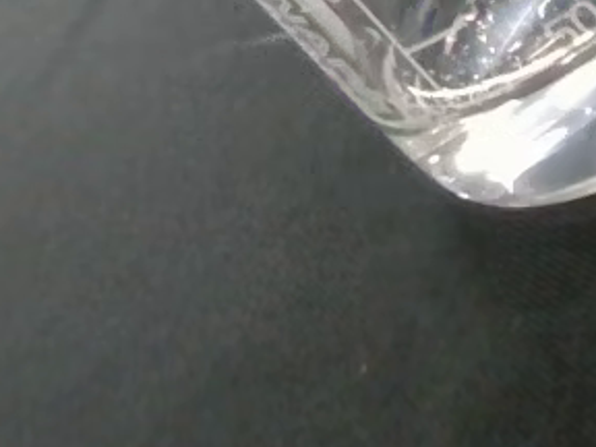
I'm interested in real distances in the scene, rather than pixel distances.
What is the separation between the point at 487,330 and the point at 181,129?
13.4 centimetres

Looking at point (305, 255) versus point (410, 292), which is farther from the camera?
point (305, 255)

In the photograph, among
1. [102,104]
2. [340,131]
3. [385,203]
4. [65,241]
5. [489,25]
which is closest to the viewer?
[489,25]

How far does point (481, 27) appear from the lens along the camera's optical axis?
0.455 ft

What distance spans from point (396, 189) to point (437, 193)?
11mm

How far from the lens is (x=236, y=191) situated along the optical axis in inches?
8.84

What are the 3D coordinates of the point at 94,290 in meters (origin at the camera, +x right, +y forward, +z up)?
(-0.039, 0.242, -0.013)

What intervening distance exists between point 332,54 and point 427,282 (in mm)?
33

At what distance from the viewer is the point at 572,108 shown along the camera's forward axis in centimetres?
14.1

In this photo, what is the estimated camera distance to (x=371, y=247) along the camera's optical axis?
0.583 feet

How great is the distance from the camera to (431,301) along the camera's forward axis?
6.23 inches

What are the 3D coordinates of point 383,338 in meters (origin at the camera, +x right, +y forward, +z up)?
(0.011, 0.160, -0.015)

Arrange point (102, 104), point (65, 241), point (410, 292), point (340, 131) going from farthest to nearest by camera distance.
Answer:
point (102, 104), point (65, 241), point (340, 131), point (410, 292)

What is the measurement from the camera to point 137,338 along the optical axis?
0.21m

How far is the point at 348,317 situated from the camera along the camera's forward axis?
170mm

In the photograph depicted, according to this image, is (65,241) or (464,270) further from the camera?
(65,241)

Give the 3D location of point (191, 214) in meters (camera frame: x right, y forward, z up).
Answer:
(-0.020, 0.233, 0.002)

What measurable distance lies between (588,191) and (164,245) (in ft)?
0.33

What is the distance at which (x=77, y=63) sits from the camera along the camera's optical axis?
1.218 feet

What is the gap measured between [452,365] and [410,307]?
0.02 meters

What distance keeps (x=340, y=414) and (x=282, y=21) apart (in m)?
0.05

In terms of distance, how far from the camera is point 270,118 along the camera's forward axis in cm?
23.6

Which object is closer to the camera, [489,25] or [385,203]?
[489,25]
